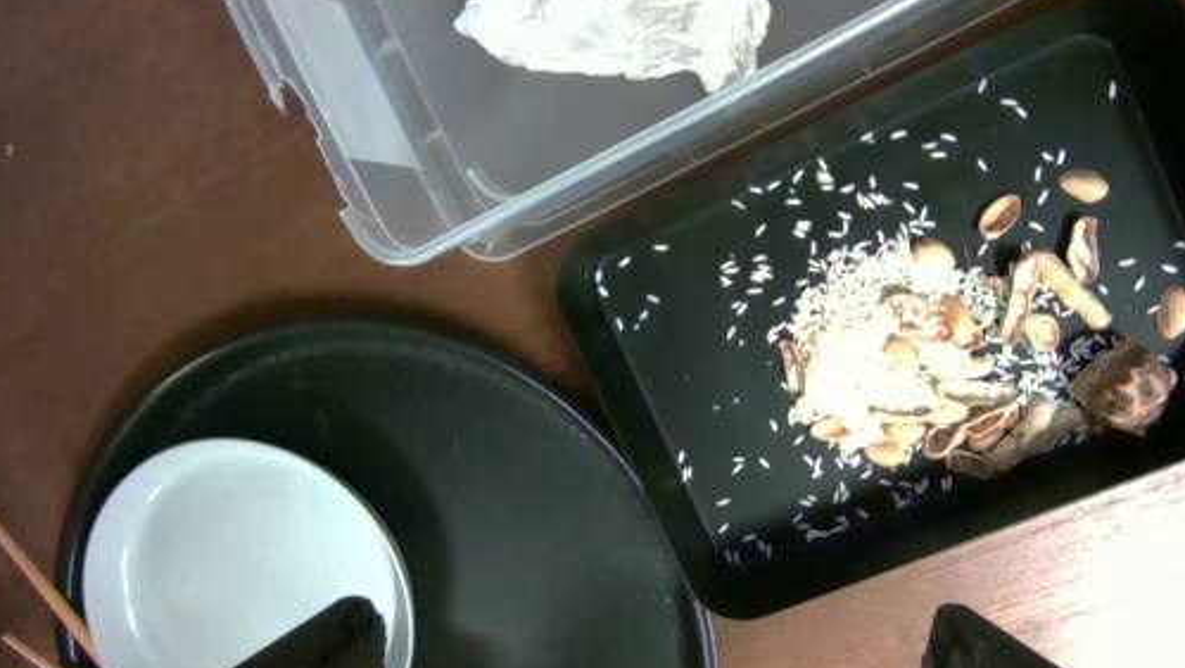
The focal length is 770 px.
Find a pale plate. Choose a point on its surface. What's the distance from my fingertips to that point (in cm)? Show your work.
Where the fingertips would meet: pixel (646, 642), depth ≈ 9.5 cm
Pale plate: pixel (241, 540), depth ≈ 41.4 cm
Forward = object depth − fingertip depth = 41.4 − 9.5 = 31.9 cm
Right of the fingertips ≈ -22.0 cm
Down from the fingertips ≈ 6.3 cm
Straight-line distance = √(forward² + right² + down²) = √(31.9² + (-22.0)² + 6.3²) = 39.3 cm
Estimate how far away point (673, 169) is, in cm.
35.7
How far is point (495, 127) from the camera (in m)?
0.36
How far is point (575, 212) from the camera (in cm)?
36.5
